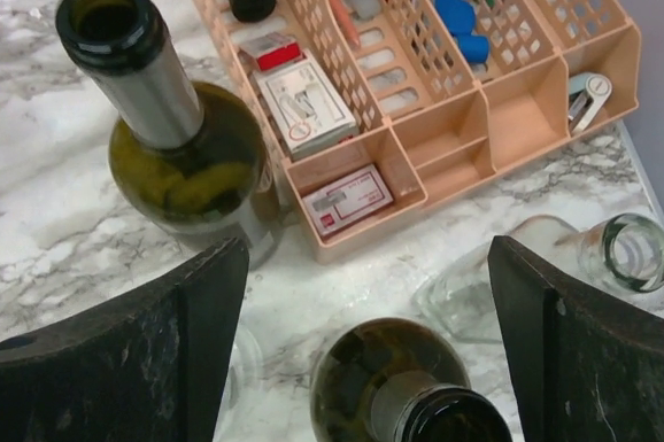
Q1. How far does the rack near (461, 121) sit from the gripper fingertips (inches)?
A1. roughly 11.7 in

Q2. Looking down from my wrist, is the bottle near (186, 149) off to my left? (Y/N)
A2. Y

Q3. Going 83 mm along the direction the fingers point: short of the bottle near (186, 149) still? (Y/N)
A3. N

